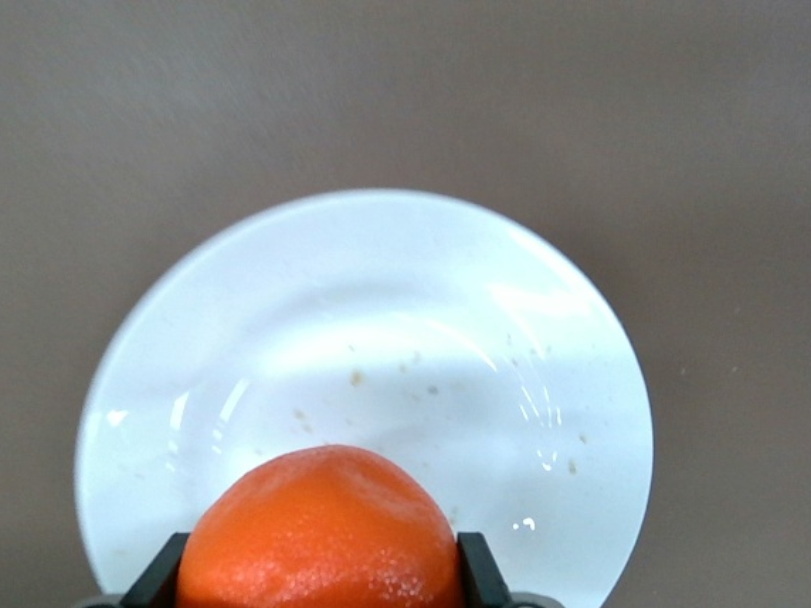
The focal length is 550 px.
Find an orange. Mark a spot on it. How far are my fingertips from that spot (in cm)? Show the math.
Where the fingertips would meet: at (327, 554), depth ≈ 16.4 cm
Orange: at (321, 567), depth ≈ 12.4 cm
Ahead = object depth − fingertip depth = 12.4 − 16.4 = -4.0 cm
Right of the fingertips ≈ 0.1 cm
Down from the fingertips ≈ -1.2 cm
Distance = √(ahead² + right² + down²) = √((-4.0)² + 0.1² + (-1.2)²) = 4.2 cm
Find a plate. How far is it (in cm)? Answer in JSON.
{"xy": [409, 326], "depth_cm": 23.5}
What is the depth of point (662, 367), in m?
0.257
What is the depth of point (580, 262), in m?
0.244
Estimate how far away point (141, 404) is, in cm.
21.0
